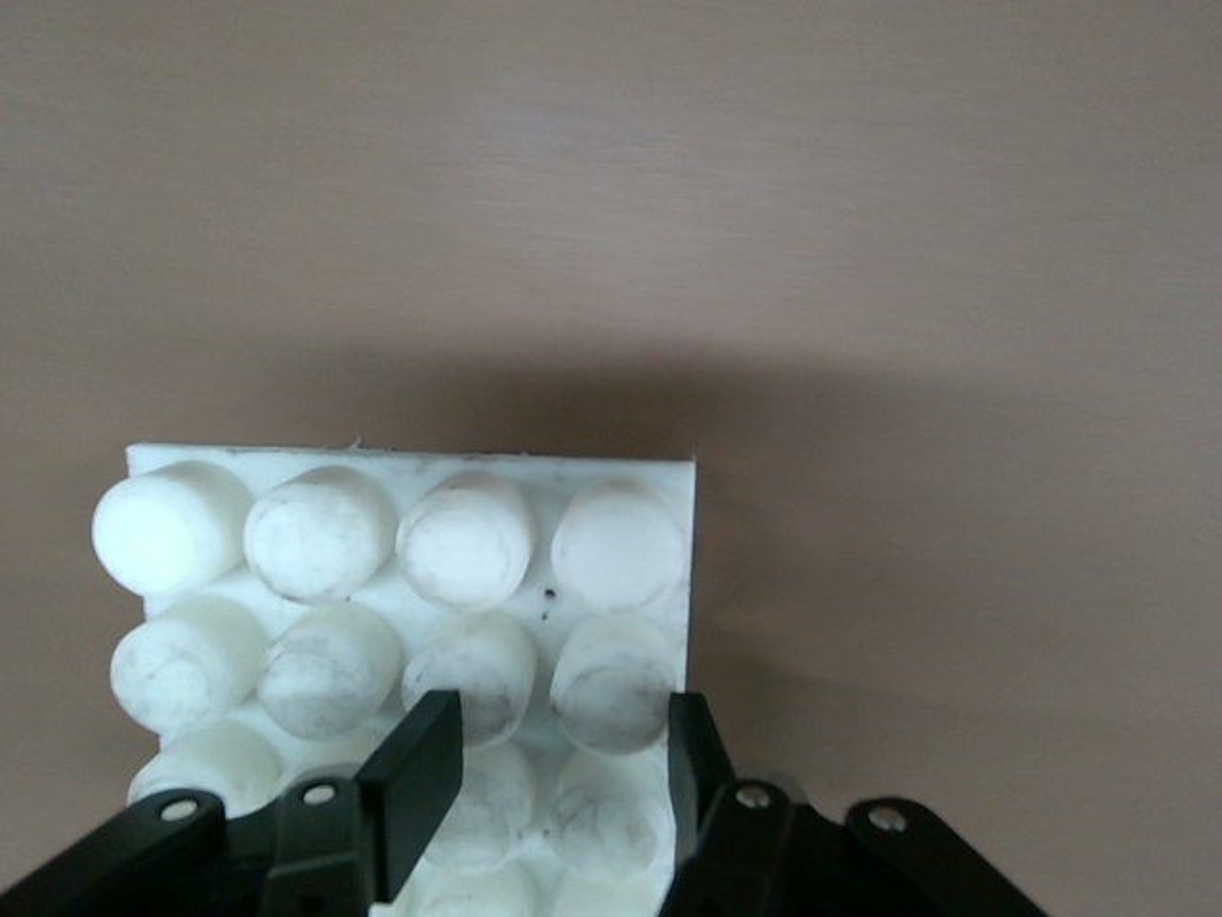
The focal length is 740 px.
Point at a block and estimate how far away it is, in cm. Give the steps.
Position in the image: (319, 587)
Edge pixels: (111, 672), (666, 693)
Size in pixels = √((666 - 111)² + (693 - 672)²) = 555 px
Real size ≈ 11.4 cm
Depth = focal length · real size / size in pixels = 740 · 11.4 / 555 = 15.2 cm
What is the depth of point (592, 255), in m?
0.158
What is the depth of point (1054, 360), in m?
0.157
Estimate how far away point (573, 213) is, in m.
0.156
